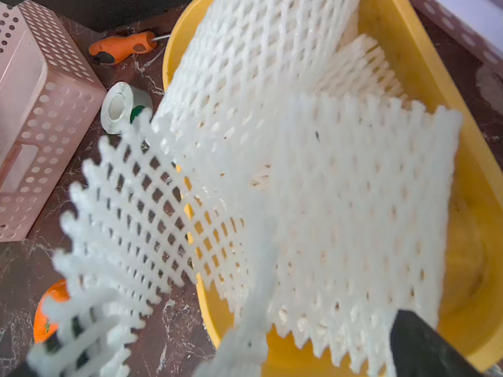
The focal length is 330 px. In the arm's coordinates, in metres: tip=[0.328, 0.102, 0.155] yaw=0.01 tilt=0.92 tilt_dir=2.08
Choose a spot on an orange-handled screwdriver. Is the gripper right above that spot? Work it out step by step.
Orange-handled screwdriver: at (113, 49)
Going straight down, the gripper lands at: (314, 304)
Gap right in the image ≈ -0.249 m
Gap up in the image ≈ 0.228 m
Image right, in the arm's axes = (cos(yaw), sin(yaw)) = (cos(0.01), sin(0.01)) = (1.000, 0.010)
Image up, in the arm's axes = (-sin(yaw), cos(yaw)) = (-0.010, 1.000)
Move = gap right × image right + gap up × image up = -0.249 × (1.000, 0.010) + 0.228 × (-0.010, 1.000) = (-0.251, 0.226) m
Target = tip + move = (0.328, 0.102) + (-0.251, 0.226) = (0.077, 0.328) m
Length of the move = √((-0.251)² + 0.226²) = 0.338 m
Lined up (within 0.02 m)? 0.338 ≥ 0.02, so no
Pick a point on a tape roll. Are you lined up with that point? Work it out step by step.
Tape roll: at (126, 102)
Going straight down, the gripper lands at: (314, 304)
Gap right in the image ≈ -0.215 m
Gap up in the image ≈ 0.158 m
Image right, in the arm's axes = (cos(yaw), sin(yaw)) = (cos(0.01), sin(0.01)) = (1.000, 0.010)
Image up, in the arm's axes = (-sin(yaw), cos(yaw)) = (-0.010, 1.000)
Move = gap right × image right + gap up × image up = -0.215 × (1.000, 0.010) + 0.158 × (-0.010, 1.000) = (-0.217, 0.156) m
Target = tip + move = (0.328, 0.102) + (-0.217, 0.156) = (0.111, 0.258) m
Length of the move = √((-0.217)² + 0.156²) = 0.267 m
Lined up (within 0.02 m)? 0.267 ≥ 0.02, so no
